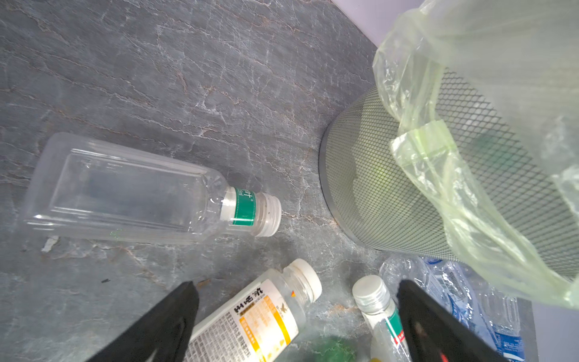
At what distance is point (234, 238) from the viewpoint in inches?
8.39

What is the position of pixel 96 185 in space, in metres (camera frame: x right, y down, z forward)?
(-0.120, 0.004, 0.124)

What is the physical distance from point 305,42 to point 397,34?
23.0cm

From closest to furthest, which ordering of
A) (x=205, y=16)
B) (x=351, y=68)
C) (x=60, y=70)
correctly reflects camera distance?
1. (x=60, y=70)
2. (x=205, y=16)
3. (x=351, y=68)

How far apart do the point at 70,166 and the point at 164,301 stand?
0.103 m

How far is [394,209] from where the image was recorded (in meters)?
0.200

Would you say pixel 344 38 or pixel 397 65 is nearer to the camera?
pixel 397 65

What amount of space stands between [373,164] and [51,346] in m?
0.284

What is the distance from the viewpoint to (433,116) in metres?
0.139

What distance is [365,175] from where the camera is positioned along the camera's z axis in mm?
216

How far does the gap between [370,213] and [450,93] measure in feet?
0.411

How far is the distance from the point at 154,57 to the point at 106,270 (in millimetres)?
192

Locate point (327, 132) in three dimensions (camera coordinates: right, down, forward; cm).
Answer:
(4.8, -6.1, 28.9)

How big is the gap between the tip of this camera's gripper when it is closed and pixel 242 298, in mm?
98

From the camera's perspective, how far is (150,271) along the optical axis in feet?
0.574

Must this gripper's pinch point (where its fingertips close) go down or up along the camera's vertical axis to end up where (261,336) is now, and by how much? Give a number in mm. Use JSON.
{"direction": "down", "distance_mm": 61}

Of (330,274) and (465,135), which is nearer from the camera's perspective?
(465,135)

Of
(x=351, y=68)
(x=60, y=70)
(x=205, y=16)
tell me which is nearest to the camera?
(x=60, y=70)

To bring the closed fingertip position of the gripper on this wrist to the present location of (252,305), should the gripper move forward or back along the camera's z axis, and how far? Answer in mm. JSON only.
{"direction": "forward", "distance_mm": 71}

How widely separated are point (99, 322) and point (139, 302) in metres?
0.025

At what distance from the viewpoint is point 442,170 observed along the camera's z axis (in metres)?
0.133

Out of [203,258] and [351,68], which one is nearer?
[203,258]

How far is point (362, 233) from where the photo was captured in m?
0.254

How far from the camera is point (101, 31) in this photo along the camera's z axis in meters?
0.193

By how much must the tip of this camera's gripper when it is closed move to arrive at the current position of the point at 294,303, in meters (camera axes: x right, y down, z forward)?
(0.002, 0.049, 0.078)

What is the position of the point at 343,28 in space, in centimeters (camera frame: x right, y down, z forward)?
(9.3, -26.1, 38.1)

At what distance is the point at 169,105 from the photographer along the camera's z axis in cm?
20.9
